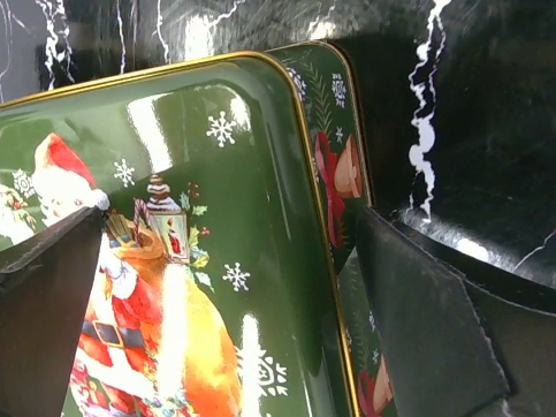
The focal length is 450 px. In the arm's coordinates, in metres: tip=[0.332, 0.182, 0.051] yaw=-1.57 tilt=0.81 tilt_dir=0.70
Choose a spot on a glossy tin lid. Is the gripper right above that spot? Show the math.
Glossy tin lid: pixel (212, 327)
Where the gripper would land: (226, 217)
Error right in the picture ~ 0.008 m, after correcting for the viewing angle (in raw pixels, the point is left of the landing spot)
Error up in the picture ~ -0.027 m
Picture right, in the arm's axes = (cos(yaw), sin(yaw)) = (cos(-1.57), sin(-1.57)) = (0.001, -1.000)
Picture up, in the arm's axes = (-sin(yaw), cos(yaw)) = (1.000, 0.001)
Move = error right * picture right + error up * picture up = 0.008 * (0.001, -1.000) + (-0.027) * (1.000, 0.001) = (-0.027, -0.008) m
Target = tip + move = (0.332, 0.182) + (-0.027, -0.008) = (0.305, 0.174) m
Distance to move = sqrt((-0.027)**2 + (-0.008)**2) = 0.028 m
Lined up (within 0.02 m)? 0.028 >= 0.02, so no
